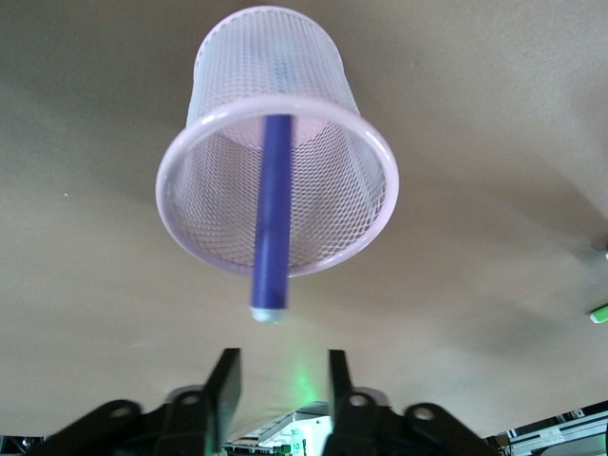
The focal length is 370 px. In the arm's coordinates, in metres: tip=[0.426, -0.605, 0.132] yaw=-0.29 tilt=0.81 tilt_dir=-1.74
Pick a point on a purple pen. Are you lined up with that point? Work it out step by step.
Purple pen: at (273, 213)
Going straight down, the gripper lands at: (265, 173)
Offset right in the image ≈ 0.003 m
Offset up in the image ≈ 0.061 m (measured parallel to the ground, though from here the point appears below the landing spot)
Image right, in the arm's axes = (cos(yaw), sin(yaw)) = (cos(-0.29), sin(-0.29)) = (0.958, -0.286)
Image up, in the arm's axes = (-sin(yaw), cos(yaw)) = (0.286, 0.958)
Move = offset right · image right + offset up · image up = 0.003 · (0.958, -0.286) + 0.061 · (0.286, 0.958) = (0.020, 0.058) m
Goal = tip + move = (0.426, -0.605) + (0.020, 0.058) = (0.446, -0.547) m
Length of the move = √(0.020² + 0.058²) = 0.061 m
Lined up (within 0.02 m)? 0.061 ≥ 0.02, so no
